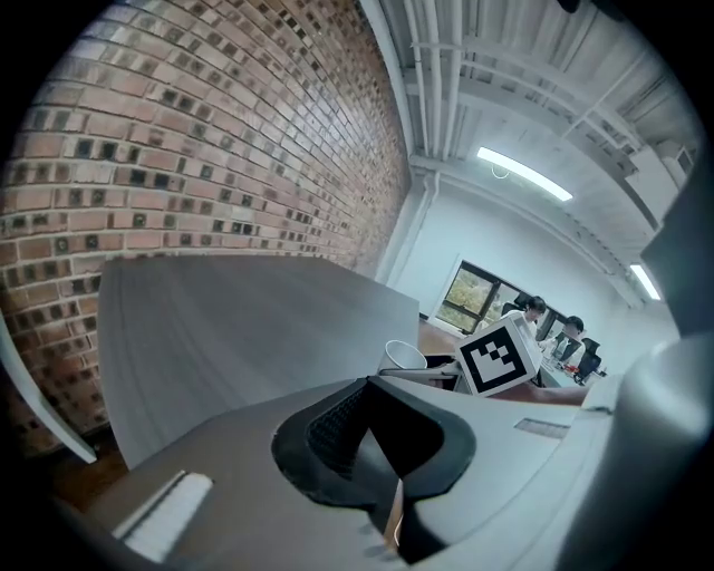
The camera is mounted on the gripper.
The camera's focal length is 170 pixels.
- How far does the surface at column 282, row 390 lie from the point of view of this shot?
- 206 millimetres
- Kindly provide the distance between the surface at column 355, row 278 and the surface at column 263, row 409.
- 967 millimetres
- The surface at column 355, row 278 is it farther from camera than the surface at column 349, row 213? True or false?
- False
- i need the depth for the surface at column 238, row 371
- 198 millimetres
